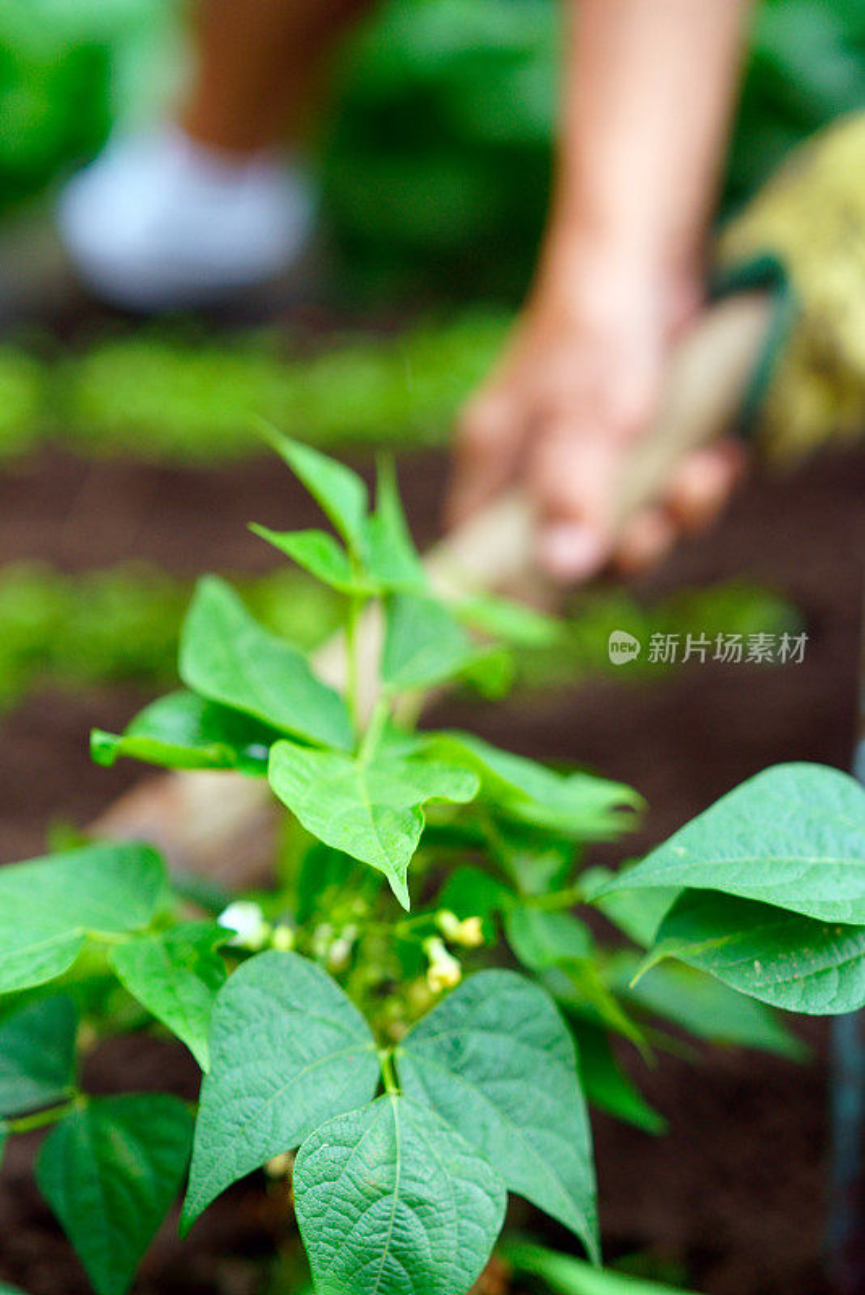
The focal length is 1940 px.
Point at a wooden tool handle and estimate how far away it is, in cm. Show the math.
Location: (455, 565)
Endpoints: (159, 847), (766, 322)
Span in pixels = sqrt((766 - 159)^2 + (847 - 322)^2) = 803 px
Real span: about 33.4 cm
Distance from the camera = focal length * real span / span in pixels = 1940 * 33.4 / 803 = 80.7 cm
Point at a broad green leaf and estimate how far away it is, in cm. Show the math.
Location: (276, 1069)
Endpoints: (185, 1227), (324, 972)
Span in pixels = sqrt((324 - 185)^2 + (1227 - 972)^2) = 290 px
Real span: about 7.5 cm
Distance from the camera = focal length * real span / span in pixels = 1940 * 7.5 / 290 = 50.2 cm
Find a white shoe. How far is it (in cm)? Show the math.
Location: (180, 220)
Endpoints: (60, 227), (310, 217)
Span in pixels = sqrt((310 - 60)^2 + (227 - 217)^2) = 250 px
Real span: about 22.6 cm
Distance from the camera = focal length * real span / span in pixels = 1940 * 22.6 / 250 = 175.4 cm
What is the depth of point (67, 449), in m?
1.412
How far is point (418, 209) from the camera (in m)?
1.942
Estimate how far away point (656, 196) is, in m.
0.913
